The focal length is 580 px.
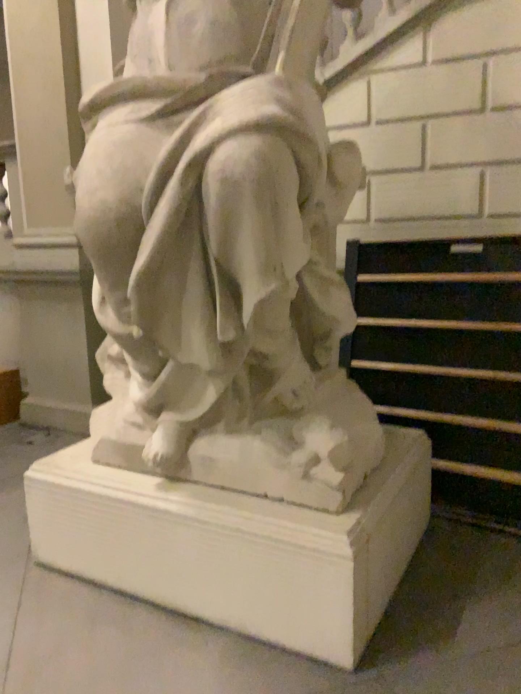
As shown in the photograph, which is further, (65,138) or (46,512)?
(65,138)

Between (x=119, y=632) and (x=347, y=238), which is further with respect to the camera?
(x=347, y=238)

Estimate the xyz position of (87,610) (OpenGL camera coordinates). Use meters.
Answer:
(-0.71, -1.11, -2.37)

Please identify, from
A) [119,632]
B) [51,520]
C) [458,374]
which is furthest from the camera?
[458,374]

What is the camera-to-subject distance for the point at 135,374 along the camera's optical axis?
2.35 meters

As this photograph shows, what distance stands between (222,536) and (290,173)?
134 centimetres

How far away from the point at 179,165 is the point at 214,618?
1.69 metres

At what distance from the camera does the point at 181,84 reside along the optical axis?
2.17 meters

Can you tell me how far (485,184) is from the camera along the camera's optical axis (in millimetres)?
3379

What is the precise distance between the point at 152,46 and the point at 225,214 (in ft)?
3.38

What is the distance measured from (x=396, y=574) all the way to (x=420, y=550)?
0.34 metres

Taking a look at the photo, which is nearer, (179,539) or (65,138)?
(179,539)

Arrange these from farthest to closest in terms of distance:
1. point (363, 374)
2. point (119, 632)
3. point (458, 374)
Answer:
point (363, 374)
point (458, 374)
point (119, 632)

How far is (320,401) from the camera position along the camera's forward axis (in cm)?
228

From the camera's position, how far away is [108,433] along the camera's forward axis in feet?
8.55

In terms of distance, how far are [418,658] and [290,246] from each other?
4.92ft

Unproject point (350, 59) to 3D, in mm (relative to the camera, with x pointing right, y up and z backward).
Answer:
(563, 1738, -3588)

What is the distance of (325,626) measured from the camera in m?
2.01

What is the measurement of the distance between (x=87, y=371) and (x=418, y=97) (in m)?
3.03

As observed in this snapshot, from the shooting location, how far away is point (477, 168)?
339 centimetres

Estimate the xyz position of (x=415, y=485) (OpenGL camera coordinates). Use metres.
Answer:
(0.73, -0.68, -2.71)

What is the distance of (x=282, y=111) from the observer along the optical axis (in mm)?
1927

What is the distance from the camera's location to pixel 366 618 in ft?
6.89
